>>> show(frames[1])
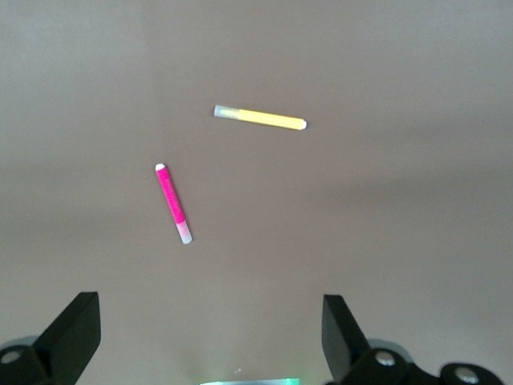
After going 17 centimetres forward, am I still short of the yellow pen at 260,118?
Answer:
yes
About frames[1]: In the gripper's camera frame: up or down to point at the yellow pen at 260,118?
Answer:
up
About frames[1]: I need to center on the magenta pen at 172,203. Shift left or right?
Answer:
left
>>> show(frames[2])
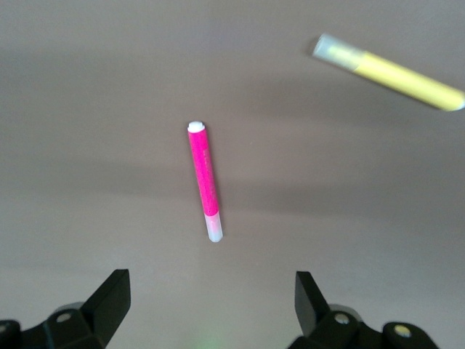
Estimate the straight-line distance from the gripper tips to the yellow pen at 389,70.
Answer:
20.1 centimetres
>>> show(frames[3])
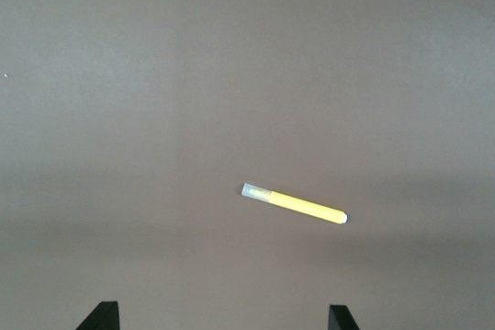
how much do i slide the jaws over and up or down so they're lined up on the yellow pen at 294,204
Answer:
right by 6.6 centimetres / up by 0.0 centimetres
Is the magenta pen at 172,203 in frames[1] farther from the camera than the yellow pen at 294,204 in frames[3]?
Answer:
yes
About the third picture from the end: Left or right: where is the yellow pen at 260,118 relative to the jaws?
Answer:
right
